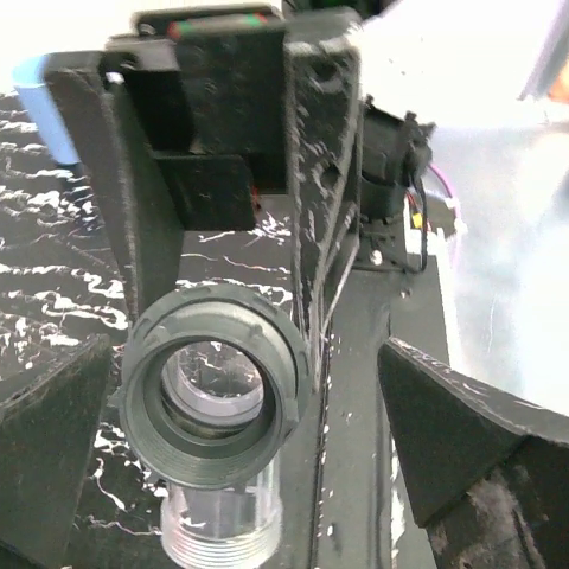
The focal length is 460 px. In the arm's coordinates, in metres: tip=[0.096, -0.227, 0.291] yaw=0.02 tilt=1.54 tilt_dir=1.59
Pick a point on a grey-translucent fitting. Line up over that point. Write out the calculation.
Grey-translucent fitting: at (189, 451)
Going straight down, the gripper lands at: (243, 349)
Gap right in the picture ≈ -0.019 m
Gap up in the picture ≈ -0.020 m
Picture right, in the arm's axes = (cos(yaw), sin(yaw)) = (cos(0.02), sin(0.02)) = (1.000, 0.020)
Picture up, in the arm's axes = (-sin(yaw), cos(yaw)) = (-0.020, 1.000)
Move = gap right × picture right + gap up × picture up = -0.019 × (1.000, 0.020) + (-0.020) × (-0.020, 1.000) = (-0.019, -0.020) m
Goal = tip + move = (0.096, -0.227) + (-0.019, -0.020) = (0.077, -0.247) m
Distance to move = √((-0.019)² + (-0.020)²) = 0.028 m
Lined up before the move (within 0.02 m)? 0.028 ≥ 0.02, so no
